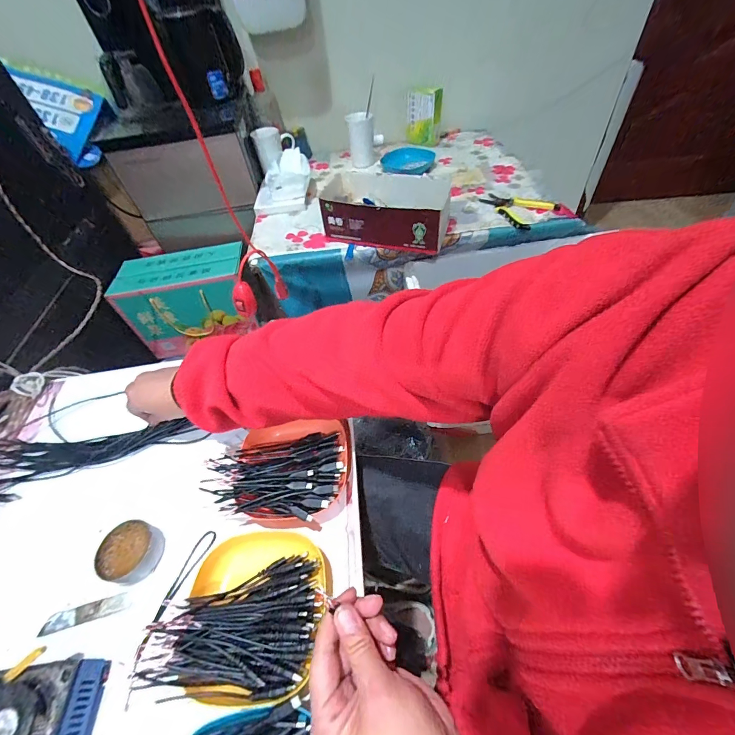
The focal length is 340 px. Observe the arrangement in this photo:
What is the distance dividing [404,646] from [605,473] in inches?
24.88

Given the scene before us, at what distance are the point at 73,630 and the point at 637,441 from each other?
54.5cm

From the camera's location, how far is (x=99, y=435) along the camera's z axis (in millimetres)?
511

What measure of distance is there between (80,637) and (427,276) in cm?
83.0

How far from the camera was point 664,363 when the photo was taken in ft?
0.58

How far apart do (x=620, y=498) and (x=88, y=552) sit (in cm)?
55.3

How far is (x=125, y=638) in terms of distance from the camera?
0.36 meters

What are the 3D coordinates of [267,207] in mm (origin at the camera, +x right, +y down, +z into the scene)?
(-250, -399, 854)

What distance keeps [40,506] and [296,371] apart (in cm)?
42.6

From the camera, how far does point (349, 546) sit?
39.1 centimetres

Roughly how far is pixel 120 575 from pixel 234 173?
82.8 cm

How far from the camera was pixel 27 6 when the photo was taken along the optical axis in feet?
2.59

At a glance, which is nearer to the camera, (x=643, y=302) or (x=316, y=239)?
(x=643, y=302)

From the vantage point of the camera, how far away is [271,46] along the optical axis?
829mm

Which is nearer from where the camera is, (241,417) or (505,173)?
(241,417)

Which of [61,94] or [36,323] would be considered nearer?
[36,323]

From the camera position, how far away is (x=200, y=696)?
299 millimetres

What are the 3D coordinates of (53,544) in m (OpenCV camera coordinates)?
(-0.399, 0.224, 0.436)

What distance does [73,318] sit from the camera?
0.72m

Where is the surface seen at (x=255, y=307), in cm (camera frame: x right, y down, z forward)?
(-16.7, -8.9, 50.8)

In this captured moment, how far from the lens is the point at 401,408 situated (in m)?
0.34

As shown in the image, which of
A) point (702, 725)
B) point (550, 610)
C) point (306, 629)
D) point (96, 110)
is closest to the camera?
point (702, 725)

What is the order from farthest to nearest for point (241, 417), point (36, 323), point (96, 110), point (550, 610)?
1. point (96, 110)
2. point (36, 323)
3. point (241, 417)
4. point (550, 610)
